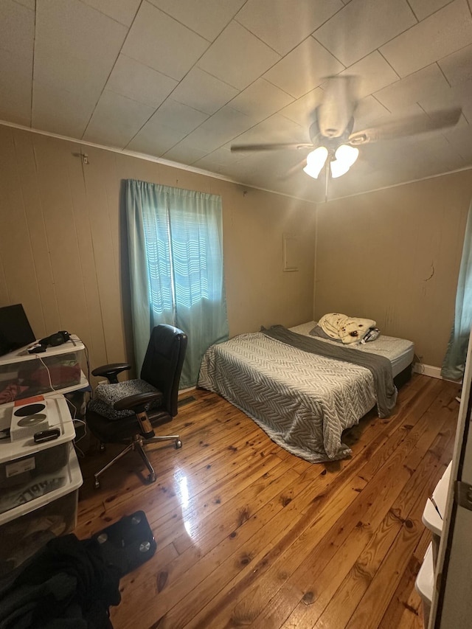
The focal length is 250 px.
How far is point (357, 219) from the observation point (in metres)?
3.51

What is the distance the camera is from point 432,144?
82.8 inches

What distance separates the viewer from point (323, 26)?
1.05m

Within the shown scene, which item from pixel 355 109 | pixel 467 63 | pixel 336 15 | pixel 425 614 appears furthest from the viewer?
pixel 355 109

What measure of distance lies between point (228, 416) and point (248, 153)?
2.50 m

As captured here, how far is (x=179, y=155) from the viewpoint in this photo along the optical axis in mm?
2305

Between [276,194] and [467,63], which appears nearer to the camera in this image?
[467,63]

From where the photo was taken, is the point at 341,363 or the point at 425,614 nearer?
the point at 425,614

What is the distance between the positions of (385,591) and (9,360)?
2234 millimetres

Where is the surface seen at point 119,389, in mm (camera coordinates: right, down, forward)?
(-902, 581, 1896)

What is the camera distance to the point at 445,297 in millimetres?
2895

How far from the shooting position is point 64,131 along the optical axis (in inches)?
73.4

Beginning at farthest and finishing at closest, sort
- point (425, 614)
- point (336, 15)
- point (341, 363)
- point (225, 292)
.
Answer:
point (225, 292) → point (341, 363) → point (336, 15) → point (425, 614)

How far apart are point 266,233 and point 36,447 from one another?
10.4 feet

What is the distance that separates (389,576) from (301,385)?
1068 mm

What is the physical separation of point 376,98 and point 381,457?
8.01 ft

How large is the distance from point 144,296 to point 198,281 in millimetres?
633

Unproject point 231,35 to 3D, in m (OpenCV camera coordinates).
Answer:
(-0.02, -1.25, 1.10)

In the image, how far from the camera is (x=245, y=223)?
3188 millimetres

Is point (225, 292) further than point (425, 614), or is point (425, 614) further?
point (225, 292)

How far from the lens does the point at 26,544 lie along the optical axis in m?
1.17

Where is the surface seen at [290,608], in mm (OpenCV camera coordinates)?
(232, 1262, 1054)

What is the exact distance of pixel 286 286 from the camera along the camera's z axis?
12.4ft
